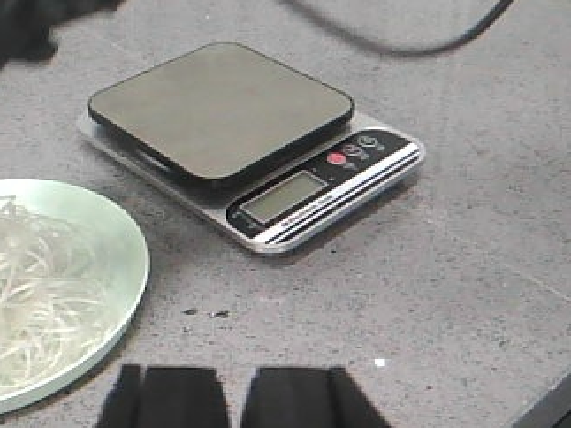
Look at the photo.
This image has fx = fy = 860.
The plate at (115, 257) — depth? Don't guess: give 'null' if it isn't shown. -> 19.1 inches
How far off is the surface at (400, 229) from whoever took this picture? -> 20.5 inches
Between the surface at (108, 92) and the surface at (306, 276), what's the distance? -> 7.9 inches
